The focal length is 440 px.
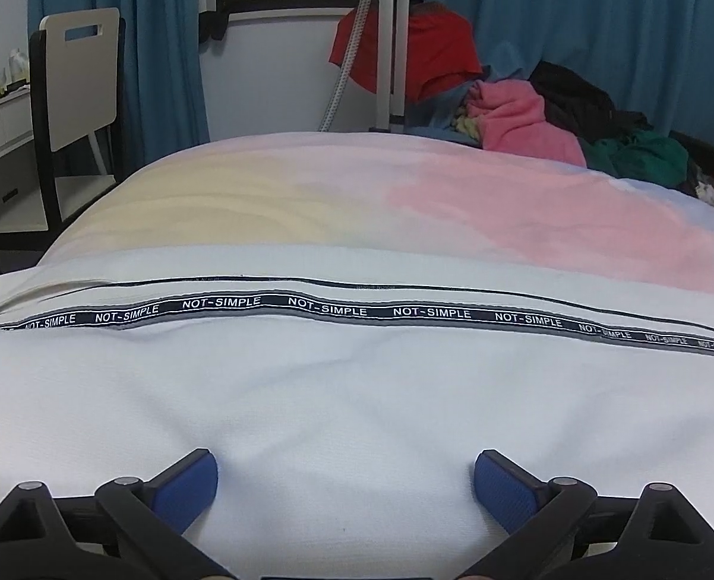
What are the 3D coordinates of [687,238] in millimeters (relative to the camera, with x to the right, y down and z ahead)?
(413, -82, 447)

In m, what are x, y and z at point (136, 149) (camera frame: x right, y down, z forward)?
(-0.900, -0.616, 1.636)

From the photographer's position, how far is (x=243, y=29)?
1.51 meters

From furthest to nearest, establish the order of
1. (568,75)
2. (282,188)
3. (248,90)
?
(248,90) → (568,75) → (282,188)

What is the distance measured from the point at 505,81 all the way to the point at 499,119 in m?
0.22

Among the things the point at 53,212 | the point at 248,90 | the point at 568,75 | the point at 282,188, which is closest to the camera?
the point at 282,188

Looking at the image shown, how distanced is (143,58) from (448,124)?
1.18m

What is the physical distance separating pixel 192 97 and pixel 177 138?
0.611 ft

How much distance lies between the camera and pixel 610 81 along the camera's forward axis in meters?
1.39

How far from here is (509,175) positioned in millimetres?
526

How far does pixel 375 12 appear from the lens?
105.3cm

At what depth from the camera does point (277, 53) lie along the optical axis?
155.6 centimetres

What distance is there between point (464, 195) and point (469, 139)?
0.96 m

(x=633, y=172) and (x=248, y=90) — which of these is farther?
(x=248, y=90)

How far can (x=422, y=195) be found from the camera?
0.46m

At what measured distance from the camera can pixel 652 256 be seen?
1.346 ft

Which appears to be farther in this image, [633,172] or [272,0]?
[272,0]

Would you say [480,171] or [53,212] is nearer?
[480,171]

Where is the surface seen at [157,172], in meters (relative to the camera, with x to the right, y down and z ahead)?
(-0.242, -0.152, 0.500)

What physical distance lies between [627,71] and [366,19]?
105.4 cm

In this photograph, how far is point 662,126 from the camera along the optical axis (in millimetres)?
1392

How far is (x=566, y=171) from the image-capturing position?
552 millimetres

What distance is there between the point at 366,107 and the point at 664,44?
1252 mm
